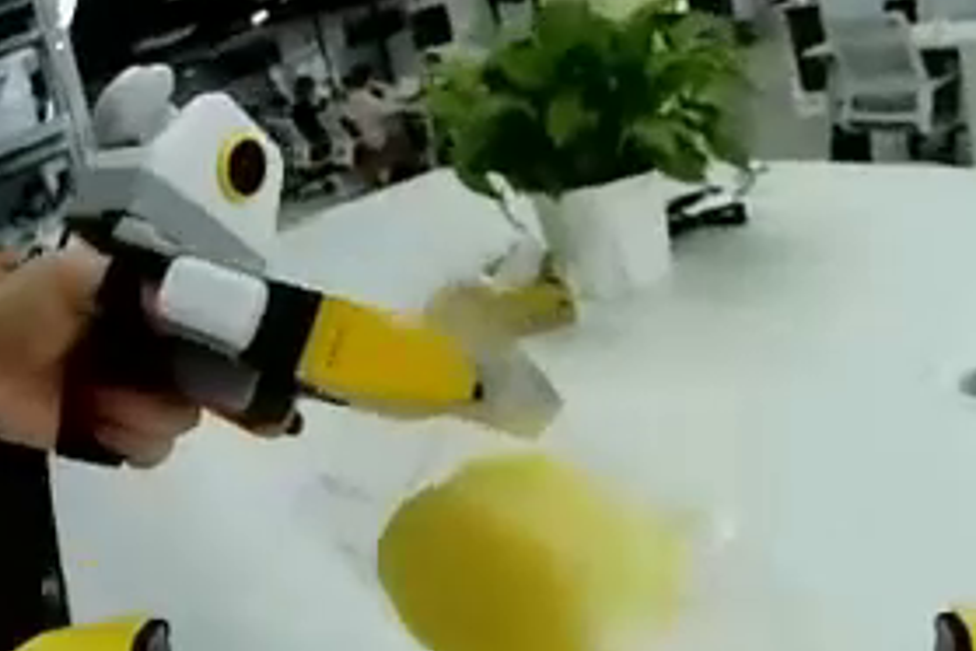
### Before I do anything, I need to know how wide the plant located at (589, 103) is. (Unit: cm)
Somewhere near 19.1 centimeters.

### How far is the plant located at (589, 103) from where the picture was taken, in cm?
Around 73.0 centimeters.

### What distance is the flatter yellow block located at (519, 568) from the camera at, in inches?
Roughly 7.5 inches from the viewpoint.

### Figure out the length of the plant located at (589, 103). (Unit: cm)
34.8 centimeters end to end.

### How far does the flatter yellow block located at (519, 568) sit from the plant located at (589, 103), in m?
About 0.606 meters.

